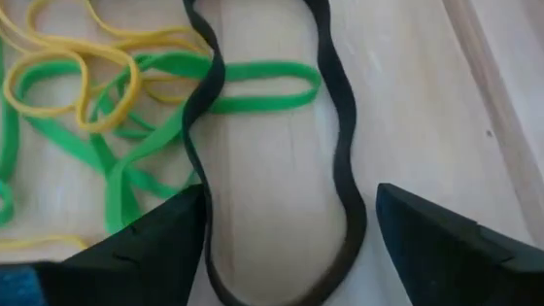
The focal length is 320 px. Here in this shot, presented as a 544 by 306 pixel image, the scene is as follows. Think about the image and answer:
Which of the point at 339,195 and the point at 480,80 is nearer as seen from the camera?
the point at 339,195

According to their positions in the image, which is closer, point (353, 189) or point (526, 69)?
point (353, 189)

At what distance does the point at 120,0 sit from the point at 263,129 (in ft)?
0.262

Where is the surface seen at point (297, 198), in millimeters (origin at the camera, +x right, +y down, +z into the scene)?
(9, 16, 111)

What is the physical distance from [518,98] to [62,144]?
0.179 metres

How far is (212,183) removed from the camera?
0.109 m

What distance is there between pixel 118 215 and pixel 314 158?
68mm

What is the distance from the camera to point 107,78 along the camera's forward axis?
4.46 inches

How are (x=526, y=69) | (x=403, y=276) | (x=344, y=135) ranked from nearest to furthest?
1. (x=403, y=276)
2. (x=344, y=135)
3. (x=526, y=69)

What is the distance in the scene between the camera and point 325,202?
11.2cm

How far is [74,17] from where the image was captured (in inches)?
4.78

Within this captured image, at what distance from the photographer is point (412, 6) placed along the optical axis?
0.143 m

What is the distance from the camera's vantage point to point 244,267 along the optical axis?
0.102 meters

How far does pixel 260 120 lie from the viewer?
0.118m

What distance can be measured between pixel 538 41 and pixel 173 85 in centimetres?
16.3

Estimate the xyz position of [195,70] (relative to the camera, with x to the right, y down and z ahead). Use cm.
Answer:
(-2.7, -3.0, 11.3)

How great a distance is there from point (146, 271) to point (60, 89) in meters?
0.085

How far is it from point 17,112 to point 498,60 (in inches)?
7.62

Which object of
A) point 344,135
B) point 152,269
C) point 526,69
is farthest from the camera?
point 526,69

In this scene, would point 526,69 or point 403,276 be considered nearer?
point 403,276

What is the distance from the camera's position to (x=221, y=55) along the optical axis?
12.2cm

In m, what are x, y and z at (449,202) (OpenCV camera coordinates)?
(0.065, 0.018, 0.117)

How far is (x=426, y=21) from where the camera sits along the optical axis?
141 mm
